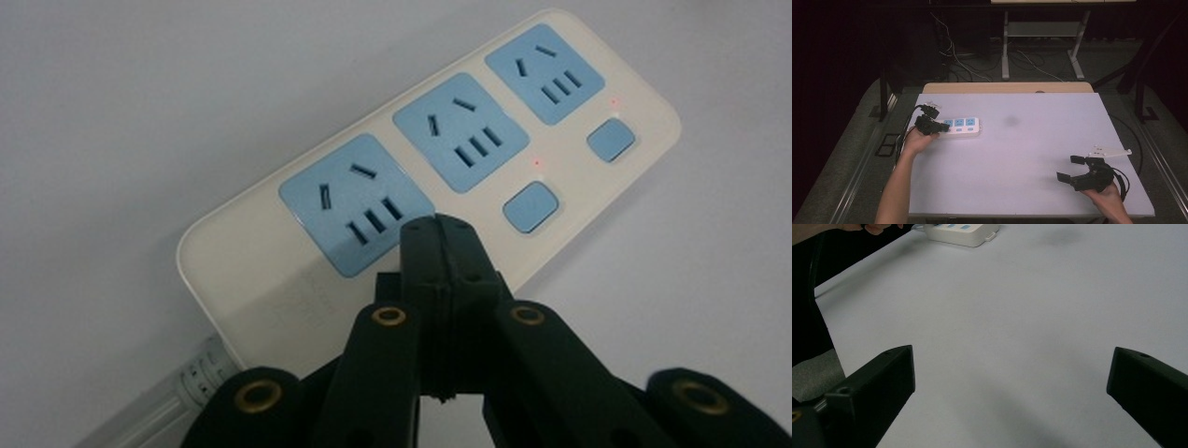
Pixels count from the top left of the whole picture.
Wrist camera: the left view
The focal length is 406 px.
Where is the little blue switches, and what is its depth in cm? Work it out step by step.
Position in the image: (531, 206)
Edges: (518, 192), (542, 220)
Size in the image = √((542 − 518)² + (220 − 192)²) = 37 px
Real size ≈ 1.1 cm
Depth = focal length × real size ÷ size in the image = 406 × 1.1 ÷ 37 = 12.1 cm
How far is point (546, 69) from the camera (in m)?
0.143
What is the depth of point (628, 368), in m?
0.142
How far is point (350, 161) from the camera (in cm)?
12.1
